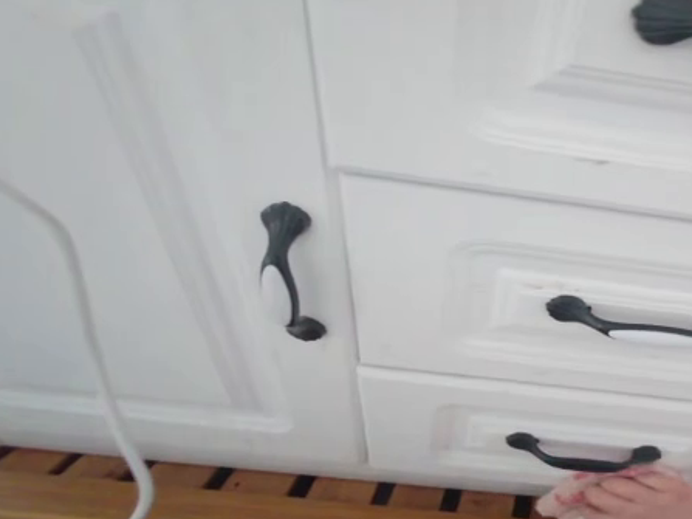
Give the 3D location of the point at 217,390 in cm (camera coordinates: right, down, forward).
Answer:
(-10.0, 14.8, 48.1)

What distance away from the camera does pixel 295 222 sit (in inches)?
12.22

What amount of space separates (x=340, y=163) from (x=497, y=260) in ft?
0.349

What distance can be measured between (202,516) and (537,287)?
517 millimetres

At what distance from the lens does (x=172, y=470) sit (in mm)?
646

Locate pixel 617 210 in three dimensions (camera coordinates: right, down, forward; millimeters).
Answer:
(133, -36, 223)

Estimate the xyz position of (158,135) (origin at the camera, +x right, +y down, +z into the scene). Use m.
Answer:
(-0.084, -0.081, 0.307)

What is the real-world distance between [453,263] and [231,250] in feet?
0.463

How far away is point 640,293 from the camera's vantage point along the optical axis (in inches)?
10.05

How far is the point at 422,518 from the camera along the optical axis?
0.523 m

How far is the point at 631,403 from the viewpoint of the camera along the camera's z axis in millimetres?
328

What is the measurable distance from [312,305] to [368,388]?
0.114 meters

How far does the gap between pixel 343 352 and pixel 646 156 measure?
289mm

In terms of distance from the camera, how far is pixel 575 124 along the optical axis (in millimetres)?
200

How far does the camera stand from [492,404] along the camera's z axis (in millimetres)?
382

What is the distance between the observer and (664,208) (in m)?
0.211

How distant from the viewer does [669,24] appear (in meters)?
0.154
